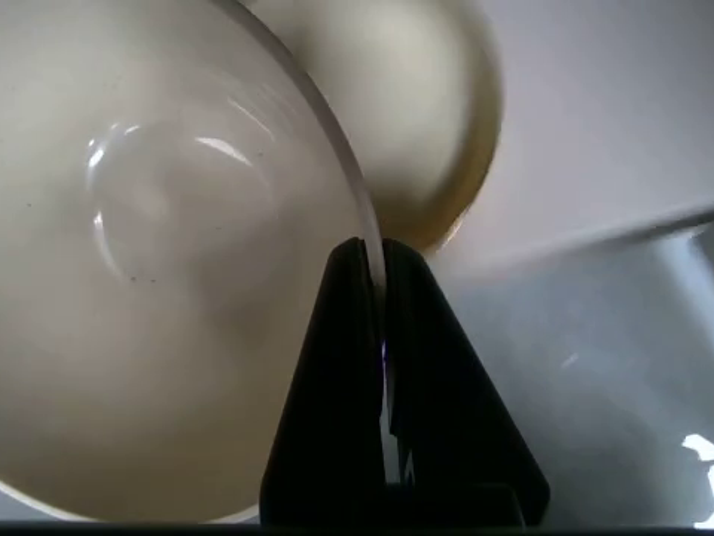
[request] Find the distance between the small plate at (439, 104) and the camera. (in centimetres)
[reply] It's about 22.6 centimetres away.
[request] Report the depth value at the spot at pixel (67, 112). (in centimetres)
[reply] 16.1 centimetres, roughly.
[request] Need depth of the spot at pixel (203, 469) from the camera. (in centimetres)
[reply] It's roughly 15.8 centimetres from the lens.
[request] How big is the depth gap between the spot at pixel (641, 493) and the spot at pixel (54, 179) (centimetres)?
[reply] I'd say 39.2 centimetres.
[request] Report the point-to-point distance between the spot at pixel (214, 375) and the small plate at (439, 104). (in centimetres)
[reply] That's roughly 15.4 centimetres.
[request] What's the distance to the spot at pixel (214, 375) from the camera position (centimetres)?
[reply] Approximately 17.7 centimetres.
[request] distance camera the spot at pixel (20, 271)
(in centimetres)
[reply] It's 17.3 centimetres away.
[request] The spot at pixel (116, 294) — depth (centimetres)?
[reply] Somewhere near 18.5 centimetres.
